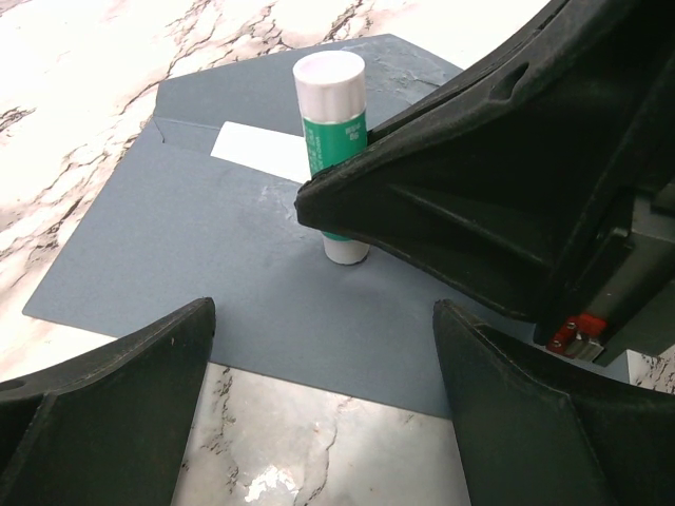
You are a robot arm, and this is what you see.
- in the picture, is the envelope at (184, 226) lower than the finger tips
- No.
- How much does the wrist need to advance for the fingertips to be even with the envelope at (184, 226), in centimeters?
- The envelope at (184, 226): 4.1cm.
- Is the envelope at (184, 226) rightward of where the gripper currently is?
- No.
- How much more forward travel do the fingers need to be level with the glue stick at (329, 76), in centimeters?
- About 2.4cm.
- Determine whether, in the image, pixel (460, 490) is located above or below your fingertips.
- Pixel (460, 490) appears below the fingertips in the image.
